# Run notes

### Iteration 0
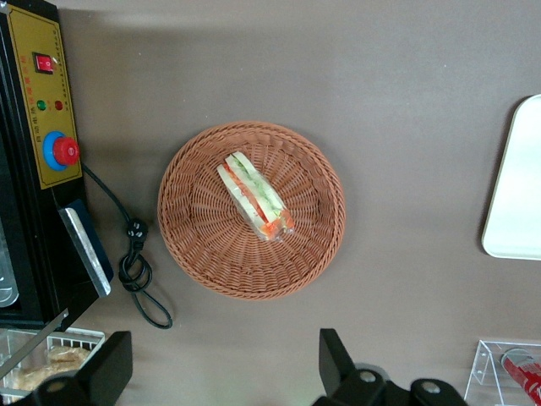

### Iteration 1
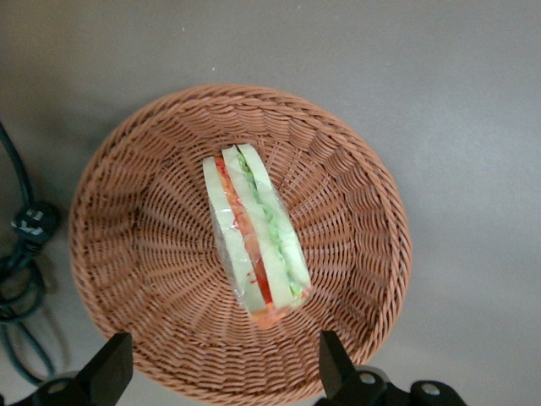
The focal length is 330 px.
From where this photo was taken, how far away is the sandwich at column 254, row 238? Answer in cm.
22.2 centimeters
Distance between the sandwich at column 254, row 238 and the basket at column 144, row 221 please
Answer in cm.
15.0 centimeters
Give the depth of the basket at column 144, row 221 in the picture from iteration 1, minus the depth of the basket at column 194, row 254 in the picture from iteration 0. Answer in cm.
-23.9 centimeters
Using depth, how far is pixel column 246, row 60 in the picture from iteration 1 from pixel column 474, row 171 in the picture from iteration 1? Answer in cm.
23.1 centimeters
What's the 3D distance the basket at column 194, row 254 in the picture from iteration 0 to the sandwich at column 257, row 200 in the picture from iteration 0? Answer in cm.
18.1 centimeters
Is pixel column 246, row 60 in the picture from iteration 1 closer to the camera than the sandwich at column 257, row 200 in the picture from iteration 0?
Yep
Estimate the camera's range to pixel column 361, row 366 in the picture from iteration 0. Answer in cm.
64.4 centimeters
